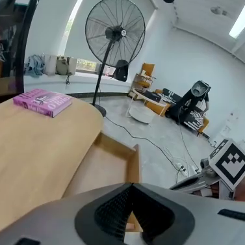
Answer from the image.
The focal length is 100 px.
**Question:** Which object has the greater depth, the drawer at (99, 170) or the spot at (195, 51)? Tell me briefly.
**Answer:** The spot at (195, 51), I'd say.

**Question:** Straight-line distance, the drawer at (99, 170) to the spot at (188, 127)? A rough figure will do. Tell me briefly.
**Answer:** Straight line: 2.9 meters.

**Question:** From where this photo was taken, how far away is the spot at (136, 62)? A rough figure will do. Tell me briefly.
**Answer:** Roughly 2.3 meters.

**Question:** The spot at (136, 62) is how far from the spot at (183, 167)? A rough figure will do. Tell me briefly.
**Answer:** Roughly 2.5 meters in a straight line.

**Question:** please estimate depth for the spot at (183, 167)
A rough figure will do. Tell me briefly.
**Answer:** 0.9 meters, roughly.

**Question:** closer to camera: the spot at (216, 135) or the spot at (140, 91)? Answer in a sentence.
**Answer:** The spot at (140, 91) is the nearer one.

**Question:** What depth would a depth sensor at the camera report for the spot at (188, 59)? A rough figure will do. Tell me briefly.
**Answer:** Roughly 2.4 meters from the viewpoint.

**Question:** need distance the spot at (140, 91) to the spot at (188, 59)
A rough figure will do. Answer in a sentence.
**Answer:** It comes to 2.5 meters.

